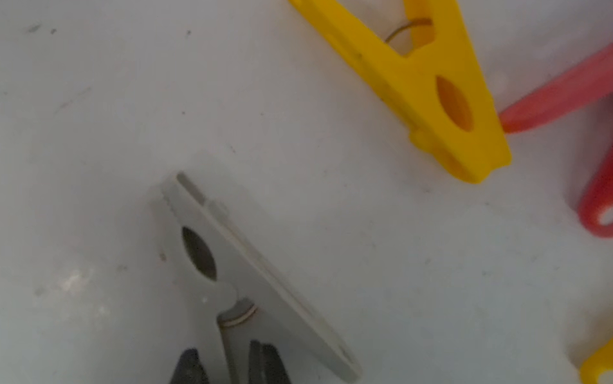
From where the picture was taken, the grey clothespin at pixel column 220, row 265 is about 0.094 meters away.
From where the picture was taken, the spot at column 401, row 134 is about 0.100 meters away.
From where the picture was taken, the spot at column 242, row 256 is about 0.094 meters away.
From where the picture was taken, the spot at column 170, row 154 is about 0.092 meters away.
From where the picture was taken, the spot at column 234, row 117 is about 0.094 meters away.
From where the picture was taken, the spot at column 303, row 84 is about 0.095 meters away.
